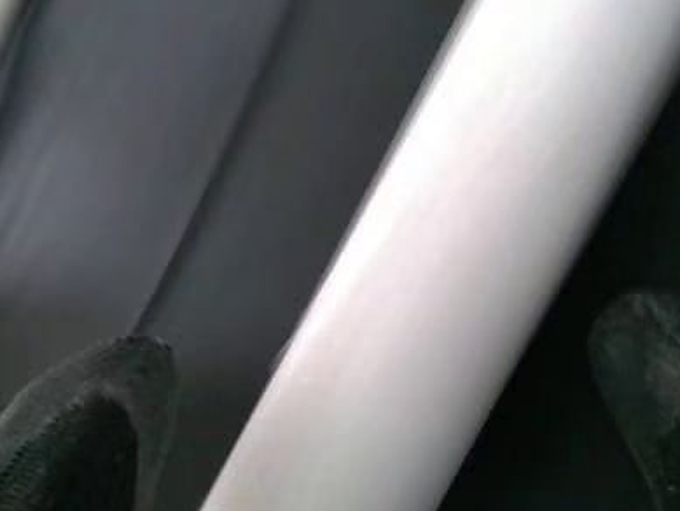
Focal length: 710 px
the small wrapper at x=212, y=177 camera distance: not visible
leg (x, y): x=476, y=249
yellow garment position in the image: no yellow garment in this image
